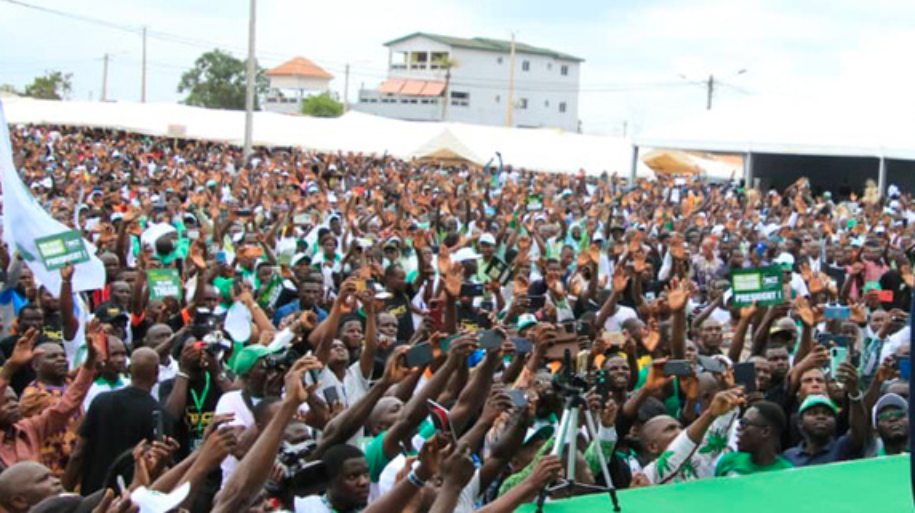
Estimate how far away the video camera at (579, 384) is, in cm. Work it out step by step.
Opposite edges: (553, 383), (603, 378)
Real size ≈ 18.2 cm
Apparent size = √((603 − 553)² + (383 − 378)²) = 50 px
Focal length ≈ 1260 px
Distance from the camera = focal length × real size / apparent size = 1260 × 18.2 / 50 = 458.6 cm
